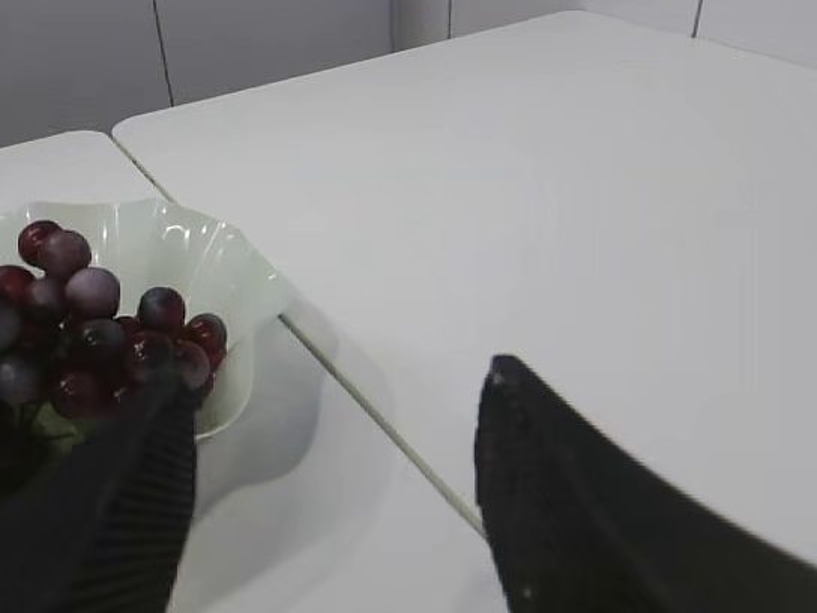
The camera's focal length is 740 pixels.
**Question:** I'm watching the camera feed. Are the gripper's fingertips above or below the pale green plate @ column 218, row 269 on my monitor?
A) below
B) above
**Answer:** A

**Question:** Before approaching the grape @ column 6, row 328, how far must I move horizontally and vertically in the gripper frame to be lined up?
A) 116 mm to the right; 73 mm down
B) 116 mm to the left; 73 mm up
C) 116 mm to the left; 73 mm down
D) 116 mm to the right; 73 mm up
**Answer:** C

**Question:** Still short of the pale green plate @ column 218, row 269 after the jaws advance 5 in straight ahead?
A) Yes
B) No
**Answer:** A

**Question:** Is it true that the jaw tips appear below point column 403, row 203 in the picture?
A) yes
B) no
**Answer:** A

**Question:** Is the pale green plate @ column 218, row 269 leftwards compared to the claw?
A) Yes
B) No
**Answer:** A

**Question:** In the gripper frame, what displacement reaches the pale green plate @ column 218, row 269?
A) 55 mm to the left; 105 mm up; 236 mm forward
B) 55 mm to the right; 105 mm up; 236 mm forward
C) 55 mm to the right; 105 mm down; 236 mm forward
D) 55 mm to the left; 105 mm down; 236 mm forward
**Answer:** D

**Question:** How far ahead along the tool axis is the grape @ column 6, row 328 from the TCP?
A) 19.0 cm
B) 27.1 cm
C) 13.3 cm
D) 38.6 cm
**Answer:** C

